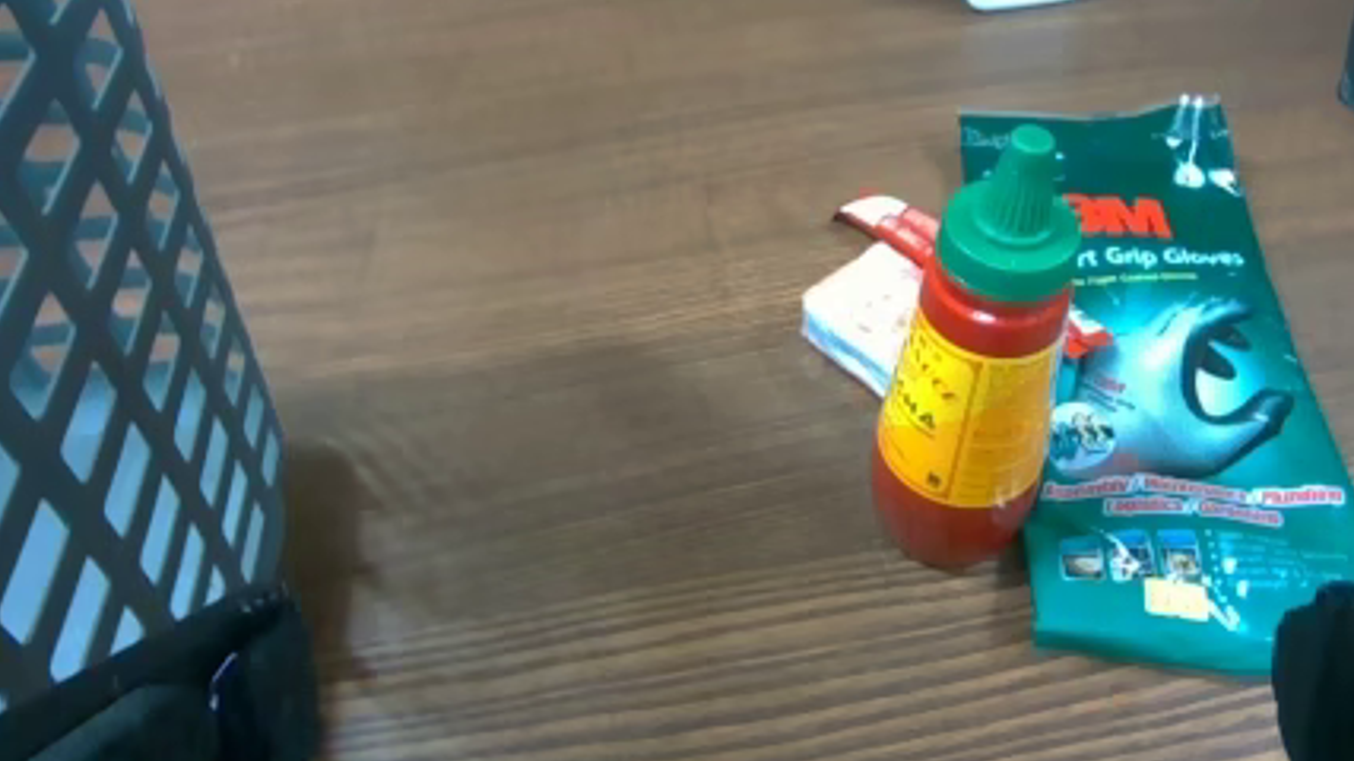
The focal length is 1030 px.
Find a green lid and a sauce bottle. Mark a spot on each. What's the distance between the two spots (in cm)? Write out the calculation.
Green lid: at (1009, 239), depth ≈ 28.8 cm
Sauce bottle: at (959, 455), depth ≈ 33.4 cm
Gap across the image ≈ 6.9 cm
Depth gap = 33.4 - 28.8 = 4.6 cm
Total distance = sqrt(gap across the image^2 + depth gap^2) = sqrt(6.9^2 + 4.6^2) = 8.3 cm
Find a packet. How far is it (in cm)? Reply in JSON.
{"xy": [1200, 521], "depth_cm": 37.8}
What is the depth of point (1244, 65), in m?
0.626
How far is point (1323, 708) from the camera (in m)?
0.093
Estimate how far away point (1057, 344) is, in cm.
31.3
